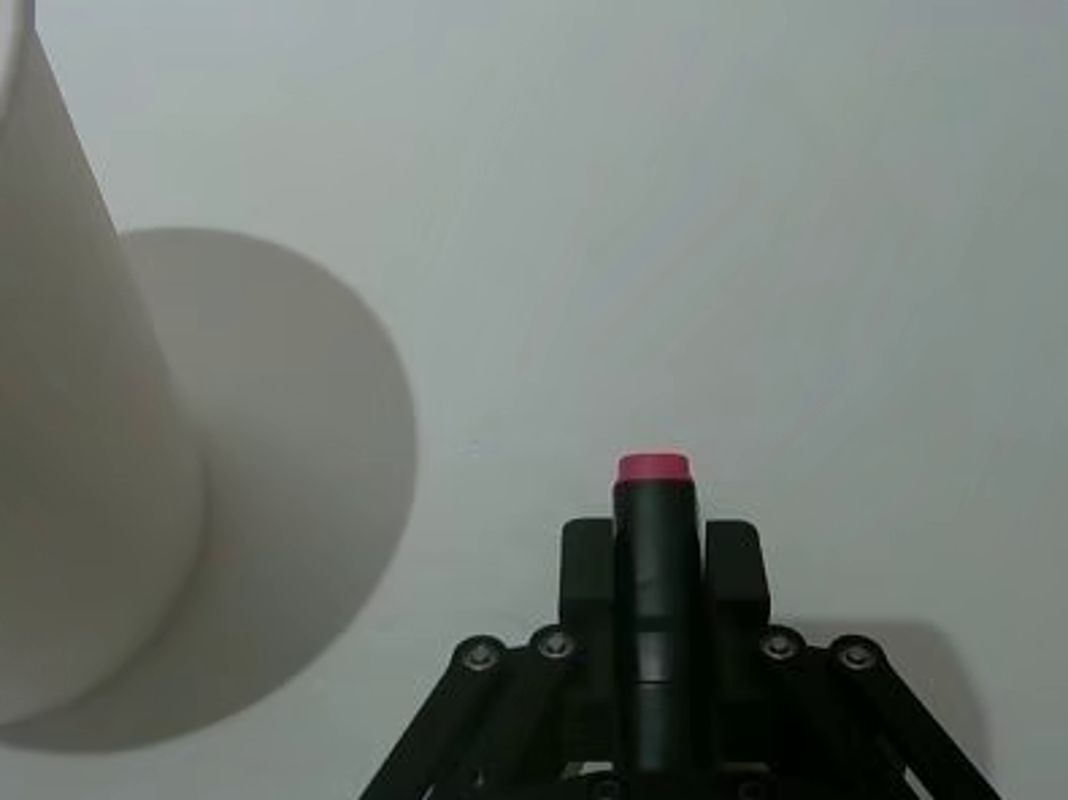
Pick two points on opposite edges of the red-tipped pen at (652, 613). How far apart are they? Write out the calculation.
Actual size ≈ 1.2 cm
Edges: (618, 614), (701, 612)
Size in pixels = √((701 - 618)² + (614 - 612)²) = 83 px
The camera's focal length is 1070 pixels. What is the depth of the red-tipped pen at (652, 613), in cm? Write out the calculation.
Depth = focal length · actual size / size in pixels = 1070 · 1.2 / 83 = 15.5 cm
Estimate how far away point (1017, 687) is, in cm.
16.8
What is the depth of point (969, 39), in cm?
22.7
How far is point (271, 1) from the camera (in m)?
0.22
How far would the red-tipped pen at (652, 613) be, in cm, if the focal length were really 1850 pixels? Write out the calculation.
Depth = focal length · actual size / size in pixels = 1850 · 1.2 / 83 = 26.7 cm
